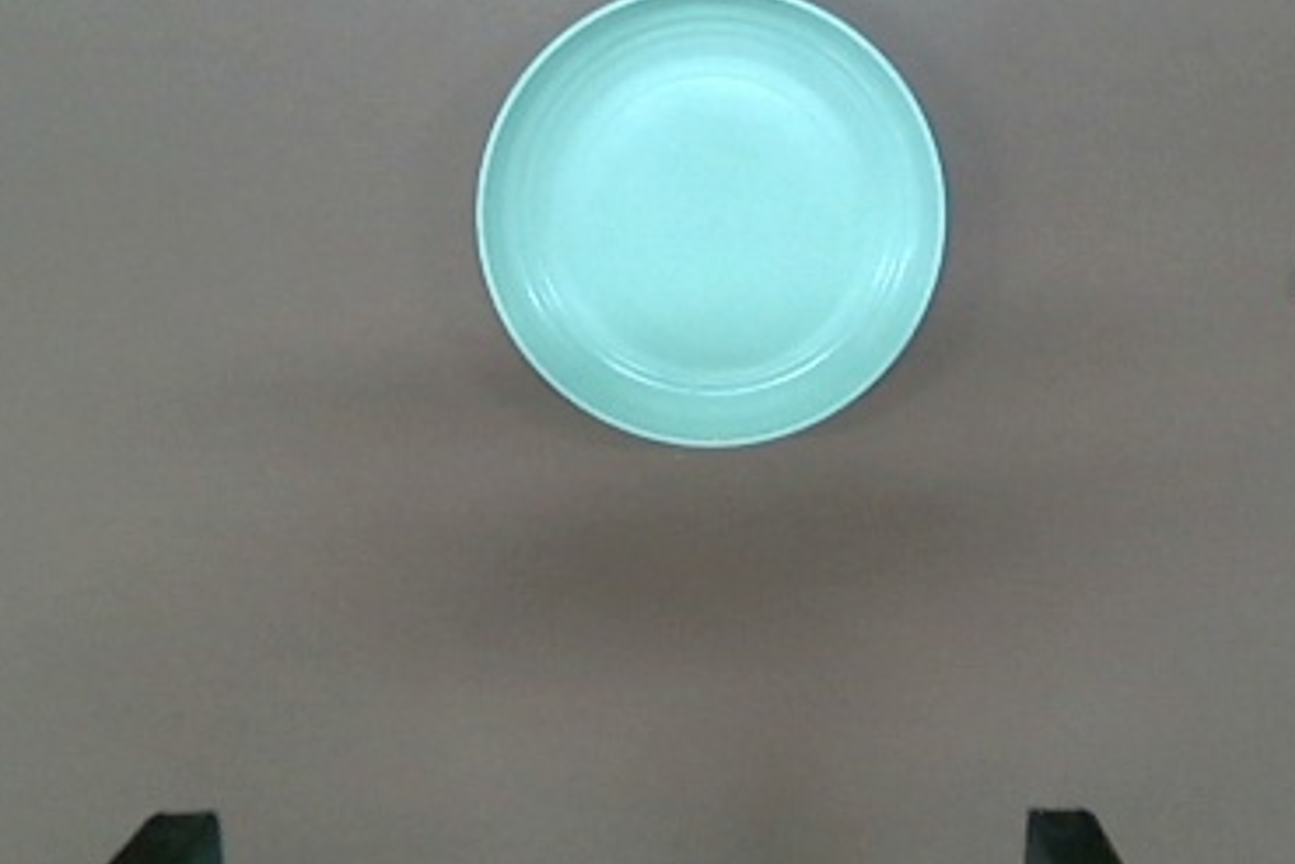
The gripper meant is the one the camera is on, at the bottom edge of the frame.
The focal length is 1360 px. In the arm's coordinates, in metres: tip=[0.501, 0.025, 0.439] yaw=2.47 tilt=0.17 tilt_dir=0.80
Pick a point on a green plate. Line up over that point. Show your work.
Green plate: pixel (715, 180)
Going straight down, the gripper lands at: (706, 215)
Gap right in the image ≈ 0.004 m
Gap up in the image ≈ 0.015 m
Image right, in the arm's axes = (cos(yaw), sin(yaw)) = (cos(2.47), sin(2.47)) = (-0.783, 0.622)
Image up, in the arm's axes = (-sin(yaw), cos(yaw)) = (-0.622, -0.783)
Move = gap right × image right + gap up × image up = 0.004 × (-0.783, 0.622) + 0.015 × (-0.622, -0.783) = (-0.012, -0.009) m
New position = tip + move = (0.501, 0.025) + (-0.012, -0.009) = (0.489, 0.016) m
Distance to move = √((-0.012)² + (-0.009)²) = 0.015 m
Lined up to begin with (within 0.02 m)? 0.015 < 0.02, so yes
